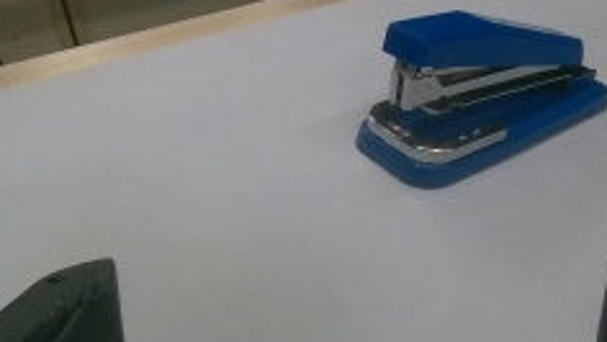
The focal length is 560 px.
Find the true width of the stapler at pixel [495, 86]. About 0.071 metres.
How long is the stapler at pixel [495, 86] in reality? About 0.109 metres.
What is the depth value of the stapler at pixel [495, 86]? About 0.261 metres.
